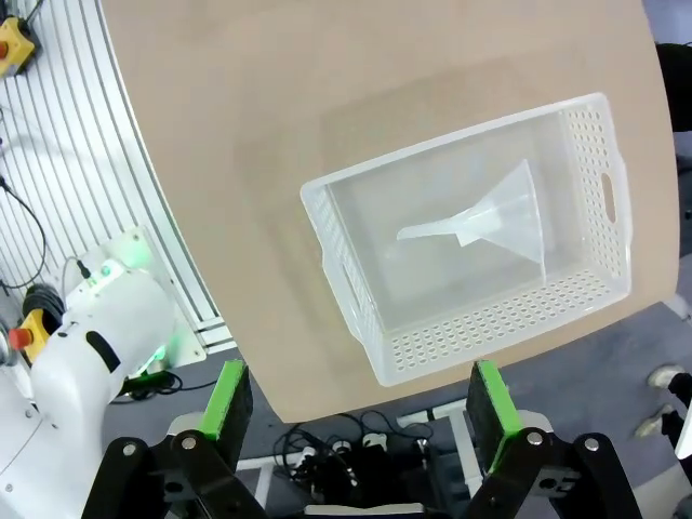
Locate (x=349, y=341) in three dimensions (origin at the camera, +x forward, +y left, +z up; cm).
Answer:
(44.4, -0.2, -8.9)

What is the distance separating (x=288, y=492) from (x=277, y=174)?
1.920 m

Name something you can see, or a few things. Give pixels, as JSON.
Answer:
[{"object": "clear funnel", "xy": [487, 222]}]

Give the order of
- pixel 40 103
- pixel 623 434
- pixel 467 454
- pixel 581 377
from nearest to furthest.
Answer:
pixel 40 103
pixel 467 454
pixel 581 377
pixel 623 434

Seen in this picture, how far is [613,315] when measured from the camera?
43.2 centimetres

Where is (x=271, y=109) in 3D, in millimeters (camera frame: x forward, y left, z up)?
(354, 73, 148)

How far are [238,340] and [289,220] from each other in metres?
0.160

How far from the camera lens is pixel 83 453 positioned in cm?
32.1

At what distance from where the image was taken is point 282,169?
376mm

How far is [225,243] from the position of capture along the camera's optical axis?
0.403m

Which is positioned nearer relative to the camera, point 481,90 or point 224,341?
point 481,90

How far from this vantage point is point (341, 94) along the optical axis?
13.74 inches

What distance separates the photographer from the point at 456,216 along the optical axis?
39.1 cm

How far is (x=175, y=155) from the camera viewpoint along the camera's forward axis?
369mm

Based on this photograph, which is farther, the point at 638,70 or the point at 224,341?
the point at 224,341

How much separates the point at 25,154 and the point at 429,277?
2.243 ft

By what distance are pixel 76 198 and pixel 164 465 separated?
1.993ft

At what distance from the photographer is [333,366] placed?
0.457 m
